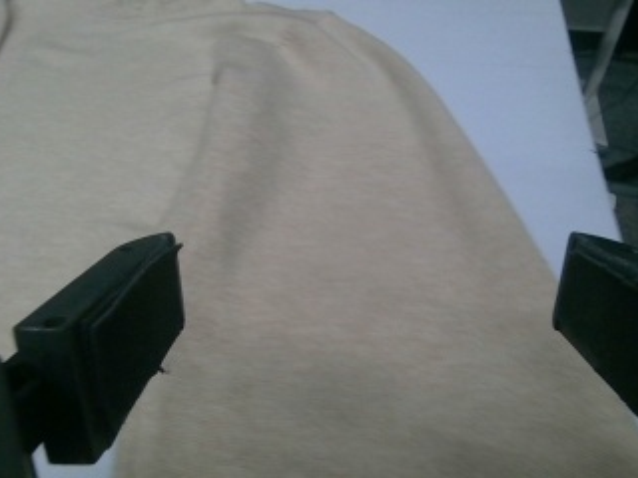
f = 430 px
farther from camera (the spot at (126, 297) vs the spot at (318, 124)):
The spot at (318, 124).
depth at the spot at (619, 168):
1.068 m.
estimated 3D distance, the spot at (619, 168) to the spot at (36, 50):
1.219 m.
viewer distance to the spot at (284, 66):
0.279 m.
